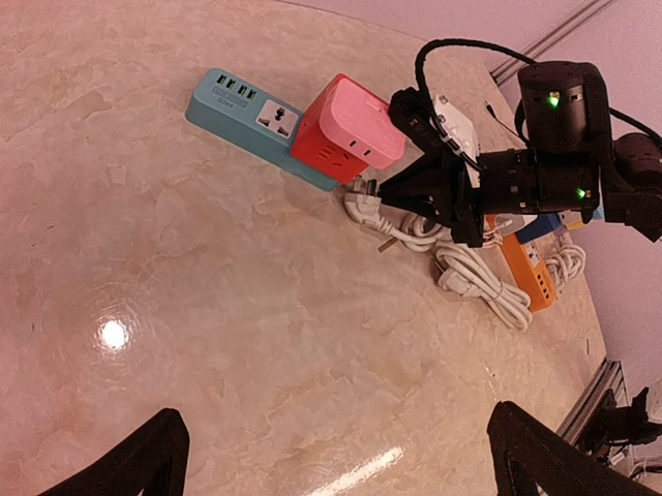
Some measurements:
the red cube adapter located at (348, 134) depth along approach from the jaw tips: 187 mm
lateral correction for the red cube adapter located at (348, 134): right
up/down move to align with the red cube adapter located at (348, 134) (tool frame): 51 mm up
